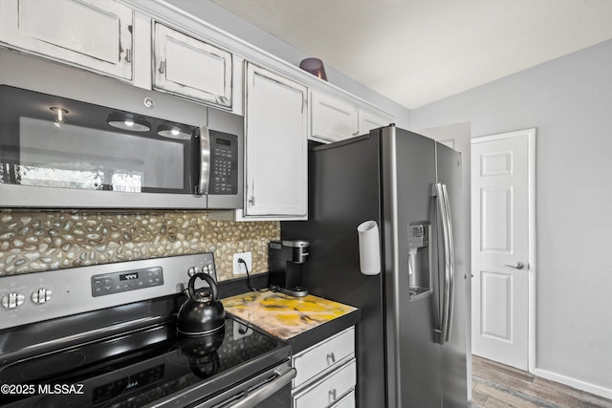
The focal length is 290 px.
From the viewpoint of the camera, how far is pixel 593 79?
2.33 m

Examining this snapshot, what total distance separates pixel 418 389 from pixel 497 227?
6.54ft

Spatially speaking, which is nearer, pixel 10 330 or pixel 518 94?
pixel 10 330

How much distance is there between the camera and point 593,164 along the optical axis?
2.32 meters

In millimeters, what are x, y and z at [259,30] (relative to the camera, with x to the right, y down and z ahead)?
(-289, -1084, 1829)

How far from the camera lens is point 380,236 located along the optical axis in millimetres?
1347

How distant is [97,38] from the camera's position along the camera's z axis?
930 mm

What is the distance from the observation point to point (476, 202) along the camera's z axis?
2877 millimetres

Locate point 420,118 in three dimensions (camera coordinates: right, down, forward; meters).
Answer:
(1.30, -0.98, 3.35)

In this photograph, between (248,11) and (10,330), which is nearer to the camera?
(10,330)

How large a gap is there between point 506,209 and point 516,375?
1450mm

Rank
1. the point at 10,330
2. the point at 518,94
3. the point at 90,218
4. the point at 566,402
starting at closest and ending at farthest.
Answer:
the point at 10,330
the point at 90,218
the point at 566,402
the point at 518,94

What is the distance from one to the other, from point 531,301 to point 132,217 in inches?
124

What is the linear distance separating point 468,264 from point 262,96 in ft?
6.36

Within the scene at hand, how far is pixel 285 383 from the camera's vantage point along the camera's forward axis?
1021mm

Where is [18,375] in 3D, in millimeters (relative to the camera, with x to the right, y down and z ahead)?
(-862, 513, 880)

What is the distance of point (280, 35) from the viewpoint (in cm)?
191

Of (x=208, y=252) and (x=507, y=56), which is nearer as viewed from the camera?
(x=208, y=252)

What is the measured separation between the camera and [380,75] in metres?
2.54

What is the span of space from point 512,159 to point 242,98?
2558mm

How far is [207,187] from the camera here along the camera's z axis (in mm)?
1127

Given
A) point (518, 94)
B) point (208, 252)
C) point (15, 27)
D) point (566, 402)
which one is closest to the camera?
point (15, 27)

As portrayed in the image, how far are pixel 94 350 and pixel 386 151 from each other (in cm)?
139
